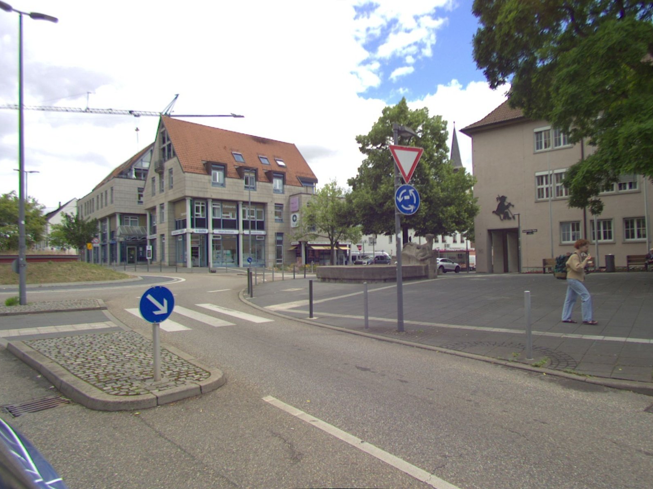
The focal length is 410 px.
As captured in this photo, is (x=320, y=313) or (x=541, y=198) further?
(x=541, y=198)

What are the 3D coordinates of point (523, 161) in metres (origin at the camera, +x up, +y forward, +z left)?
(6.18, 30.49, -15.10)

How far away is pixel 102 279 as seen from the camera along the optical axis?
22.5 meters

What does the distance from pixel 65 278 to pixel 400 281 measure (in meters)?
16.7

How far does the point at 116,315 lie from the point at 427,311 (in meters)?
8.28

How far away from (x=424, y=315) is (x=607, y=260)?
1891 centimetres

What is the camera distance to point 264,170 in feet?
163

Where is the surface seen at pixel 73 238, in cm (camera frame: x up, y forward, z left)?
(72, 5056, 3054)

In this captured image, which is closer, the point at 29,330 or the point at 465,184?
the point at 29,330

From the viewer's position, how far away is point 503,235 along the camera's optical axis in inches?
1399

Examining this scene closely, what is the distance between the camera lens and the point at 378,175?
27.4m

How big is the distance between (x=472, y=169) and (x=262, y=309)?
1035 inches

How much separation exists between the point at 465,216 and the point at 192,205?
29.0m

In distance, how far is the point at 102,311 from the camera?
1149 cm

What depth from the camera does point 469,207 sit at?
2622 cm

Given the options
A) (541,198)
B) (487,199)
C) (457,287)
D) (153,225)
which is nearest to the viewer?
(457,287)

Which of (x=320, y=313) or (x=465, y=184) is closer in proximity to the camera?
(x=320, y=313)

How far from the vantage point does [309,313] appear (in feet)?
36.5

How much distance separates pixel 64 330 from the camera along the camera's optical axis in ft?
28.3

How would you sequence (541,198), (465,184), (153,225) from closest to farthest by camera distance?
1. (465,184)
2. (541,198)
3. (153,225)

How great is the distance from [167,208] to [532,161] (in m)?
36.0

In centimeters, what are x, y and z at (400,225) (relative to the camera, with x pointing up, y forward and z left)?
(122, 2645, -490)

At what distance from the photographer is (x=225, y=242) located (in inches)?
1749
